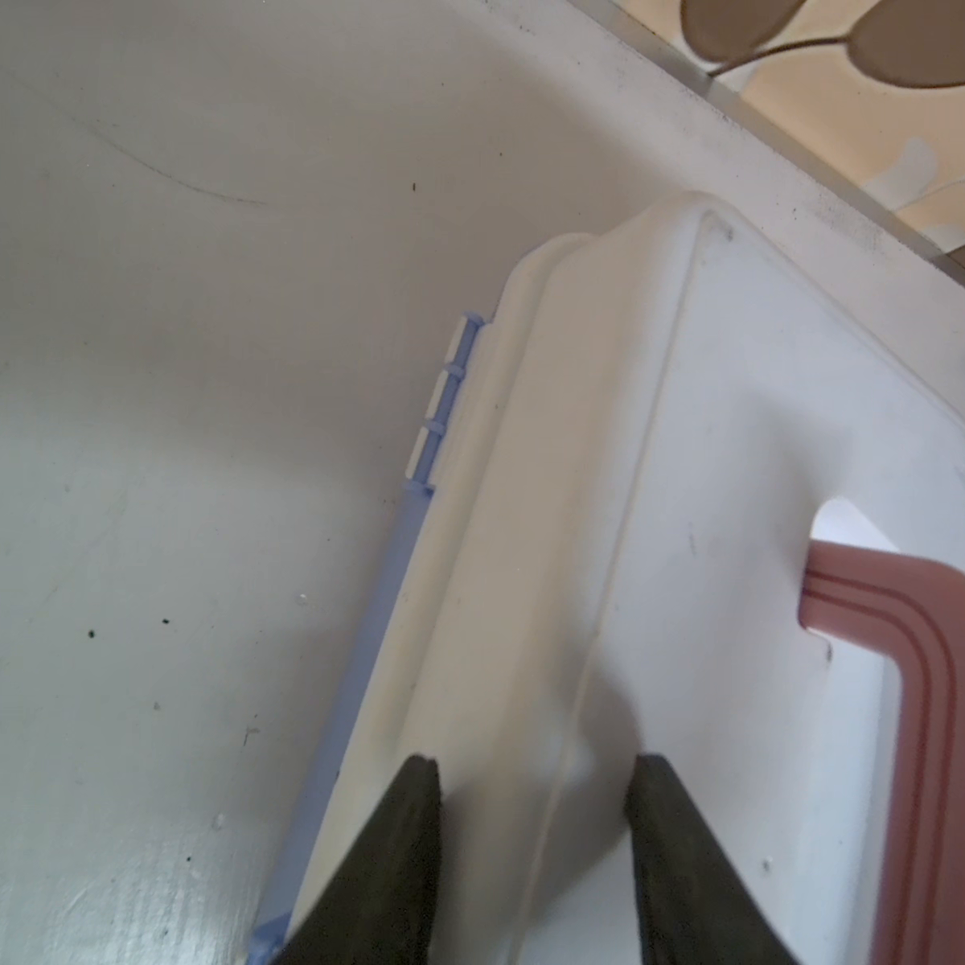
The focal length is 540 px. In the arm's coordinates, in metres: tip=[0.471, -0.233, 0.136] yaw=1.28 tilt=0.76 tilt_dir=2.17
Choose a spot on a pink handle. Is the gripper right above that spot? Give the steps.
Pink handle: at (937, 668)
Spot straight below the gripper: (531, 792)
Error right in the image ≈ 0.050 m
Error up in the image ≈ 0.021 m
Image right, in the arm's axes = (cos(yaw), sin(yaw)) = (cos(1.28), sin(1.28)) = (0.287, 0.958)
Image up, in the arm's axes = (-sin(yaw), cos(yaw)) = (-0.958, 0.287)
Move = error right × image right + error up × image up = 0.050 × (0.287, 0.958) + 0.021 × (-0.958, 0.287) = (-0.006, 0.054) m
Target = tip + move = (0.471, -0.233) + (-0.006, 0.054) = (0.465, -0.179) m
Distance to move = √((-0.006)² + 0.054²) = 0.054 m
Lined up (within 0.02 m)? 0.054 ≥ 0.02, so no
